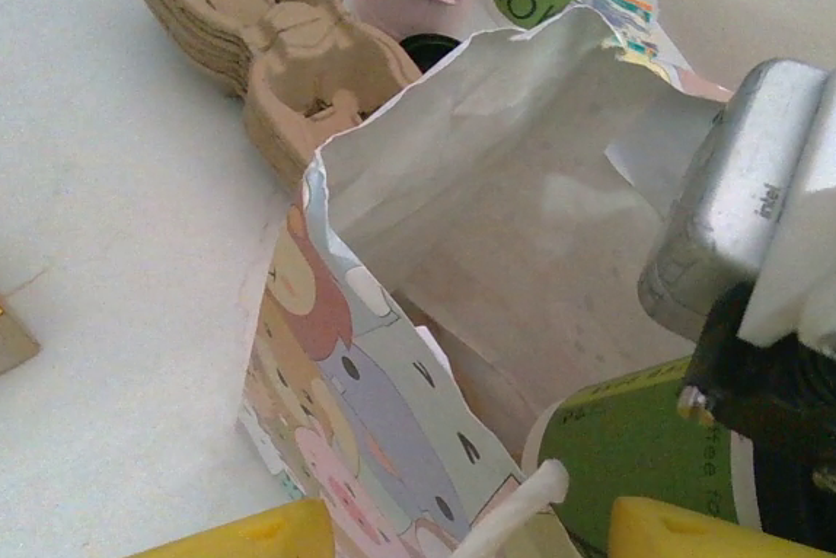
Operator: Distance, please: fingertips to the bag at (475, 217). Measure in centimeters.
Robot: 15.9
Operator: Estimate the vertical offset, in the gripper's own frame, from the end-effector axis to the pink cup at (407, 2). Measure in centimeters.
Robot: up: 9.8
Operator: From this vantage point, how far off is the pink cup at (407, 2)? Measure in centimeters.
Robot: 41.8
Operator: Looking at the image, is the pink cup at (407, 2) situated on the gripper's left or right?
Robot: left
